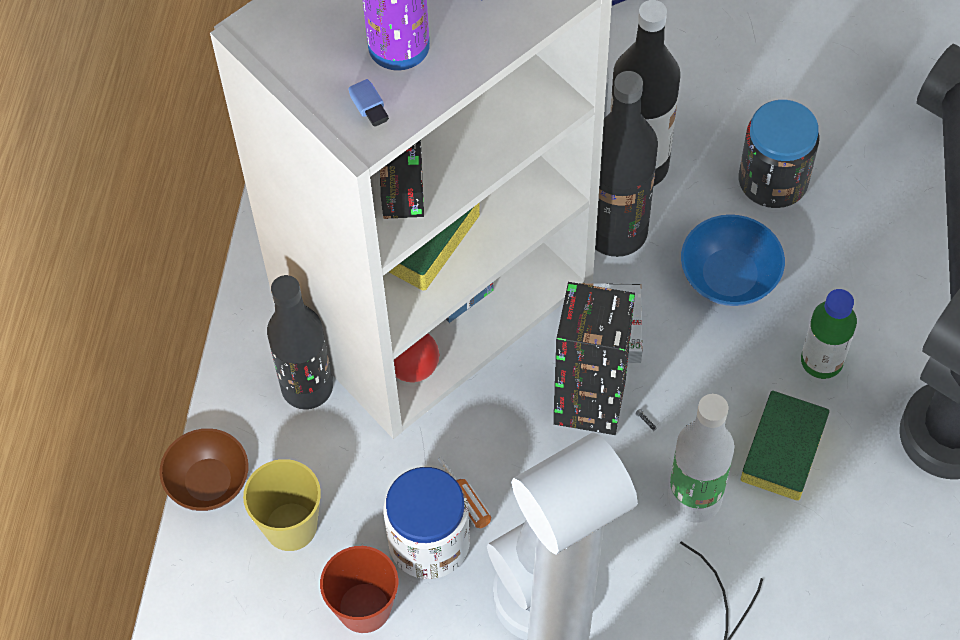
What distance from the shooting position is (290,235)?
1980mm

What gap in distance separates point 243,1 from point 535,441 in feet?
3.255

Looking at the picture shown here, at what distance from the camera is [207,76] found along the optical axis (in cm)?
268.0

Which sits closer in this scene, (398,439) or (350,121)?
(350,121)

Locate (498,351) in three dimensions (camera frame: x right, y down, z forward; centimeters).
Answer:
(2.1, 3.6, 221.2)

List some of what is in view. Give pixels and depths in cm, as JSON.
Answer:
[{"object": "bowl", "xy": [204, 469], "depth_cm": 215.5}, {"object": "sponge", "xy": [784, 445], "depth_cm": 212.6}]

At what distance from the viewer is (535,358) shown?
221.7cm

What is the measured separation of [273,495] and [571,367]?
1.178 feet

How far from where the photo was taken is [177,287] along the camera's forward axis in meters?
2.663

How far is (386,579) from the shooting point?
6.736 ft

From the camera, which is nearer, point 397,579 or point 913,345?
point 397,579

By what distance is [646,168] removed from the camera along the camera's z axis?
212.5 centimetres

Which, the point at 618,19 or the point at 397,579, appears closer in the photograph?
the point at 397,579

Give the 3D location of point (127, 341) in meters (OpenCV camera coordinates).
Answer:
(-0.447, 0.027, 2.443)

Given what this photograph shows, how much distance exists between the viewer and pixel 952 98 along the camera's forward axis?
7.345 feet

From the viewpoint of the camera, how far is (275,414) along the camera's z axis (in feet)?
7.183

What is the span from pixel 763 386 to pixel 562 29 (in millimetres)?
601

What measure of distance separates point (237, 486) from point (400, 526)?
231 mm
